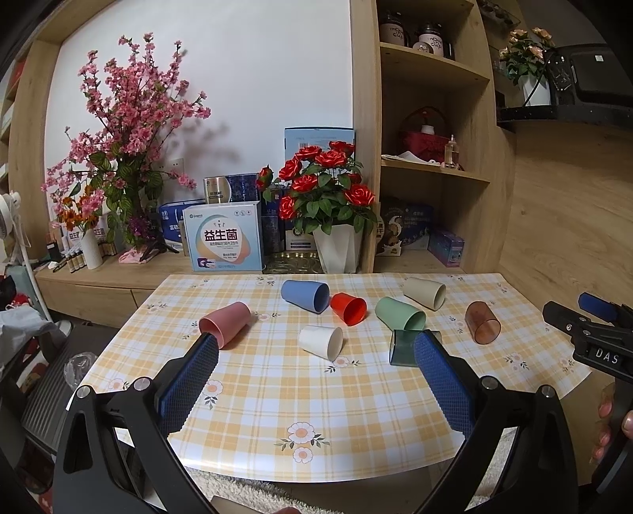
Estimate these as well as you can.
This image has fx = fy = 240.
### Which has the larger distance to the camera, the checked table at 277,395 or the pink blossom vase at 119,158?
the pink blossom vase

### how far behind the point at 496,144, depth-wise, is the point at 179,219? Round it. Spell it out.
thirty-seven centimetres

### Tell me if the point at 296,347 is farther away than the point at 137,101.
no

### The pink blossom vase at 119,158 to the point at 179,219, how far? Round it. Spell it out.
forty-two centimetres

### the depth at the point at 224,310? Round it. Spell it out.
forty-seven centimetres

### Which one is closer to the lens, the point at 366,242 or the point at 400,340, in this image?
the point at 400,340

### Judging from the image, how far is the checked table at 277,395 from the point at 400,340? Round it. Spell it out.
twenty-three centimetres

